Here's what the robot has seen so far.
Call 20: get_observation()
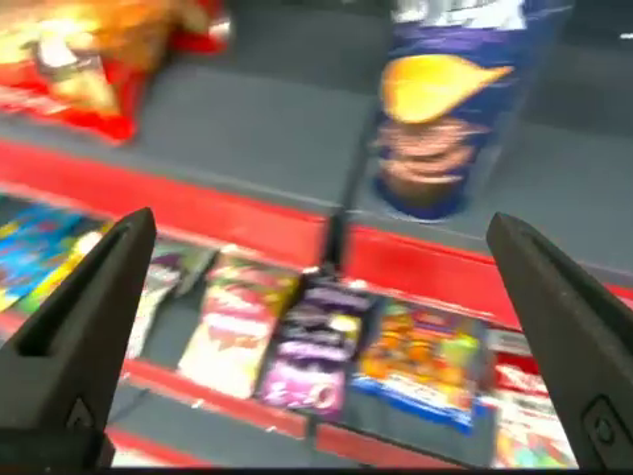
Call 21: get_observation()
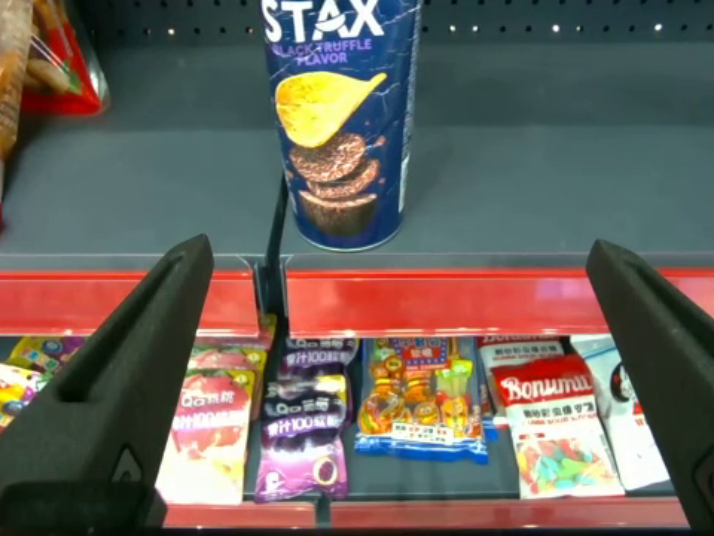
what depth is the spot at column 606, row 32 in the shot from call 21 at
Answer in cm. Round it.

Approximately 46 cm.

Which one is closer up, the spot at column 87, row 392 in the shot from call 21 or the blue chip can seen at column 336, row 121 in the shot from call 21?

The spot at column 87, row 392 in the shot from call 21 is in front.

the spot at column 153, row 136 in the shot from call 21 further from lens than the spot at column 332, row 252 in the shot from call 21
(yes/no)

Yes

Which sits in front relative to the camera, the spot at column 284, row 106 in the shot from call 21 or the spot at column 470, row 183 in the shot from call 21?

Should be the spot at column 284, row 106 in the shot from call 21.

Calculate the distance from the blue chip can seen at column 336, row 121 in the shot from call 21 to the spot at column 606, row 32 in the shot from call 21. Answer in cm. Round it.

About 38 cm, straight-line.

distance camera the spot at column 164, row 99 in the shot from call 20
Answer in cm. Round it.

Approximately 36 cm.

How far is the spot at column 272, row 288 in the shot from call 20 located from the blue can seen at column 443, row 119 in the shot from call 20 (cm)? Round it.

Close to 49 cm.

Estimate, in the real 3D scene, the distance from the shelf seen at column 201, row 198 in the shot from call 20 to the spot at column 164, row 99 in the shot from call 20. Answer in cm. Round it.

They're about 12 cm apart.

